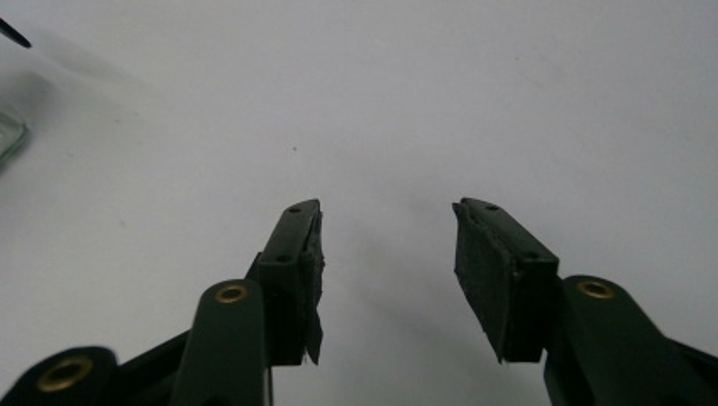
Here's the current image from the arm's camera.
### Distance to the surface at (541, 139) exceeds distance to the surface at (161, 312) by how much? In m, please.
0.032 m.

### Estimate the distance from the camera to the surface at (495, 75). In m, please.
0.198 m.

### From the camera, how far is the surface at (395, 349)? In m, please.
0.139 m.

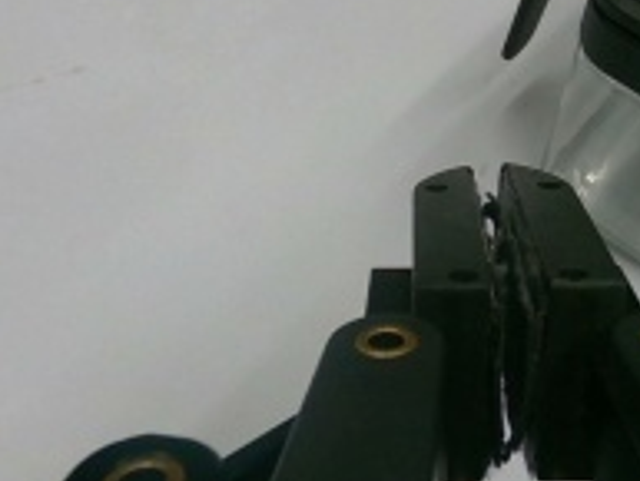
### Distance to the surface at (150, 187) exceeds distance to the surface at (220, 439) by how much? In m, please.
0.047 m.

### Estimate the distance from the camera to the surface at (469, 227). In m, please.
0.093 m.

### From the camera, how far is the surface at (210, 87)? In m, please.
0.273 m.

